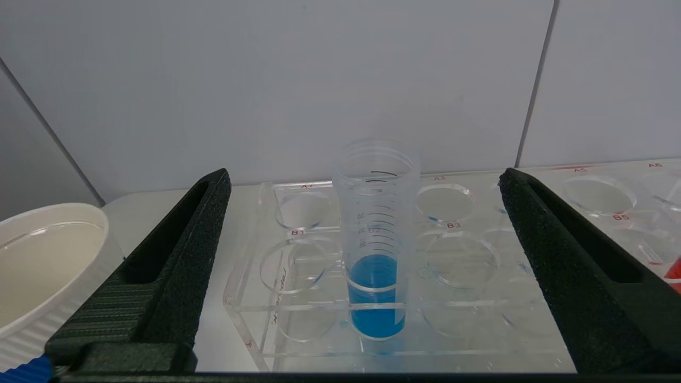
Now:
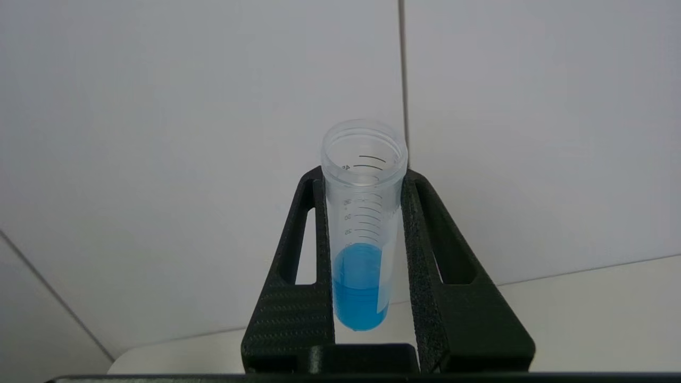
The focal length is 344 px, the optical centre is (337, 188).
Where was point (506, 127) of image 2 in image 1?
out of view
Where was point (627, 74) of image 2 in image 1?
out of view
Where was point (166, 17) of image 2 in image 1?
out of view
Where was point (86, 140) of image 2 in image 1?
out of view
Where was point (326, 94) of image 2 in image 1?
out of view
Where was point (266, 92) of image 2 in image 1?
out of view
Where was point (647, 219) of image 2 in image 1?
out of view
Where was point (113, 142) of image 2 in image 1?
out of view
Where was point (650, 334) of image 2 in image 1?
out of view
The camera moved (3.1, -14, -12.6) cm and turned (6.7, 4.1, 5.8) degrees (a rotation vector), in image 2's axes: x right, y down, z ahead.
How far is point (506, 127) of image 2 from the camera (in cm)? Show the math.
Match in image 1: out of view, so can't triangulate
Depth by eye ≈ 32.9 cm
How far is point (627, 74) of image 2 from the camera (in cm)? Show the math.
Match in image 1: out of view, so can't triangulate
Depth by eye ≈ 31.5 cm
